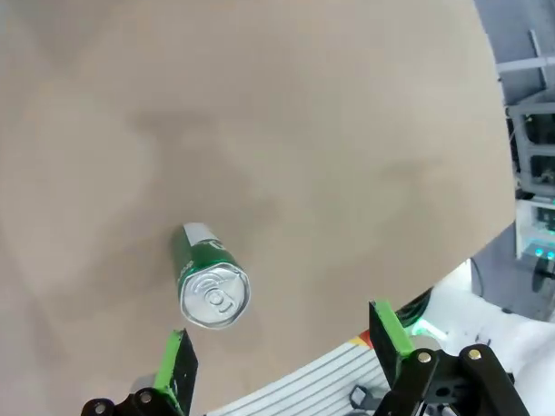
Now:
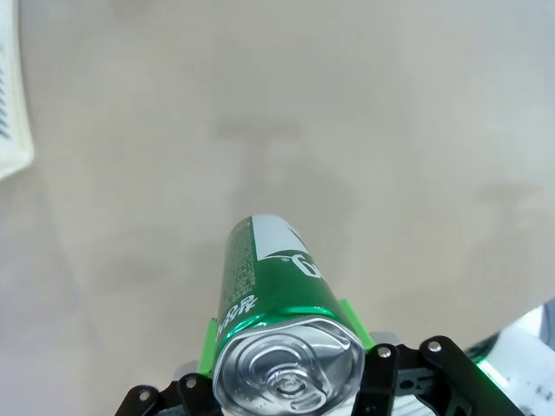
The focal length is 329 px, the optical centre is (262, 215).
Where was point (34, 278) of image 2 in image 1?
[3, 307]
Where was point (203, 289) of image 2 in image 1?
[149, 291]
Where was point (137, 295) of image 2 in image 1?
[95, 306]
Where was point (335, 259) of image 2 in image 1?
[257, 248]
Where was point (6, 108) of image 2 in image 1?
out of view
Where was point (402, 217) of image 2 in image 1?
[311, 204]
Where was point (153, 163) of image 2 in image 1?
[90, 189]
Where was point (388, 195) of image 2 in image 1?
[296, 188]
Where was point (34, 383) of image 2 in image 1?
[19, 404]
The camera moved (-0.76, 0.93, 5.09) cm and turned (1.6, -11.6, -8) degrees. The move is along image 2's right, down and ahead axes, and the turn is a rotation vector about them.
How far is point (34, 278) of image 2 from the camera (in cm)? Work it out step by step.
Match in image 1: (3, 307)
Lens distortion: too large to triangulate
Estimated depth ≈ 26.6 cm
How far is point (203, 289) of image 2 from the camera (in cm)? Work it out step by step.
Match in image 1: (149, 291)
Lens distortion: too large to triangulate
Estimated depth ≈ 29.4 cm
